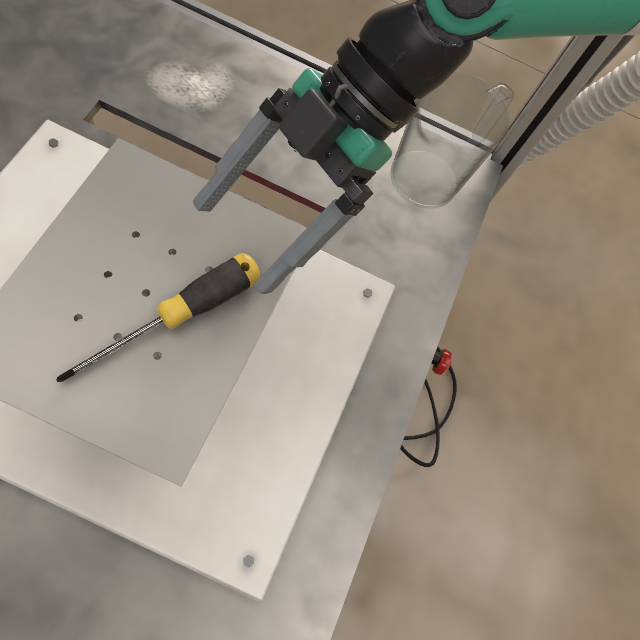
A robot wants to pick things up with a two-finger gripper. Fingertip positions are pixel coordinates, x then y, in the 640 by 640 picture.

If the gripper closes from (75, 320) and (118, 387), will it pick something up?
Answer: No

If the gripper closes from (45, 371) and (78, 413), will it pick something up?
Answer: No

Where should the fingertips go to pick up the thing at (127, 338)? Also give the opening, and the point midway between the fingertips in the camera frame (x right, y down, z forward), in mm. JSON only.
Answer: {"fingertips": [[149, 304], [175, 342]], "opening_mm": 46, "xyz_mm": [-145, 3, 528]}

